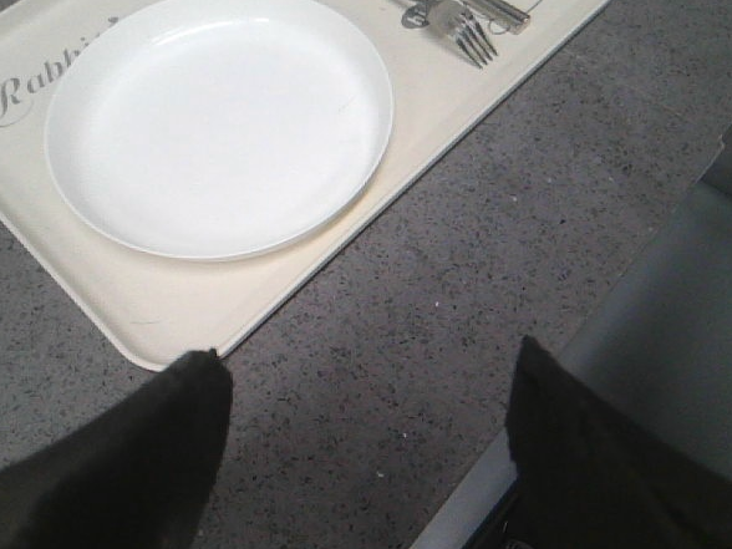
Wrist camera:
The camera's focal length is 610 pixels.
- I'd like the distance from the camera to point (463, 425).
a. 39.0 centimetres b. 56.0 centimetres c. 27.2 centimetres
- c
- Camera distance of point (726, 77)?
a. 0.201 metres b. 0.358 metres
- b
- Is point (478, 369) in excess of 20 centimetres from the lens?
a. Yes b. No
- a
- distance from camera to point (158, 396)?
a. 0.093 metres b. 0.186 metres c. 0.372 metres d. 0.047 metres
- a
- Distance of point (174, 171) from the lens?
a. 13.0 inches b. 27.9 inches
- a
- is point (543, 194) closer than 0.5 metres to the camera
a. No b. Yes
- b
